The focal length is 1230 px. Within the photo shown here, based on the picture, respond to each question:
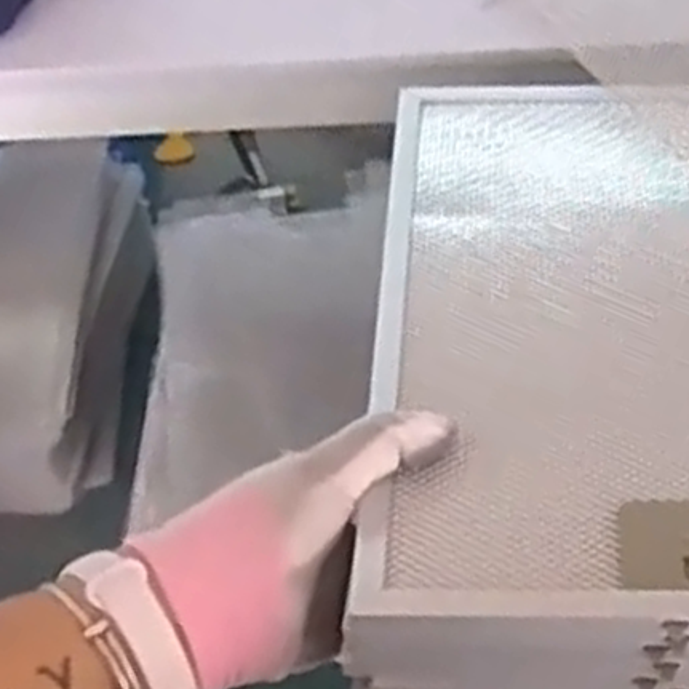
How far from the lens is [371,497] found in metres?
0.459

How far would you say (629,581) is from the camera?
42.8 centimetres

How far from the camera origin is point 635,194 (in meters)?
0.592

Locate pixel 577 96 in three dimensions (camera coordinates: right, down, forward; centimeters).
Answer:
(12.0, -12.7, 64.0)

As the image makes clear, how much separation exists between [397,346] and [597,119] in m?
0.187

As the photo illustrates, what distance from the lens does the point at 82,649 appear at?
1.343 feet

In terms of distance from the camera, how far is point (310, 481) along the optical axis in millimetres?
449

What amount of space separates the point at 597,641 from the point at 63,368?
645 millimetres

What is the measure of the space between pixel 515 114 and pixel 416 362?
0.579 feet

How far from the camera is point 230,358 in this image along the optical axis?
1019 millimetres

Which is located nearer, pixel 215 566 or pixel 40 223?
pixel 215 566

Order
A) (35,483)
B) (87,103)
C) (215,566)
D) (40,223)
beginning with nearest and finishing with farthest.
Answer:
(215,566), (87,103), (35,483), (40,223)

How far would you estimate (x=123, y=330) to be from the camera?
116.3 centimetres

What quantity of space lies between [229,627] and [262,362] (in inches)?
23.13

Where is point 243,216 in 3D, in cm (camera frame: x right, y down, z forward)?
(-9.0, -11.4, 114.6)

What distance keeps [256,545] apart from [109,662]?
64 millimetres

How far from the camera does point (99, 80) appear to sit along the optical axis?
705mm

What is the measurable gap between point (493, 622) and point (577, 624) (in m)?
0.030

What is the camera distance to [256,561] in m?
0.440

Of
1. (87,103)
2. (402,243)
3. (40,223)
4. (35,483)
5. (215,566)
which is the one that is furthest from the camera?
(40,223)

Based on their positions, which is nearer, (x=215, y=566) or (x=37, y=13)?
(x=215, y=566)

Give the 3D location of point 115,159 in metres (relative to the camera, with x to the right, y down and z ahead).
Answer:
(-0.203, -0.164, 1.151)

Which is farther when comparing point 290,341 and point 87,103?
point 290,341
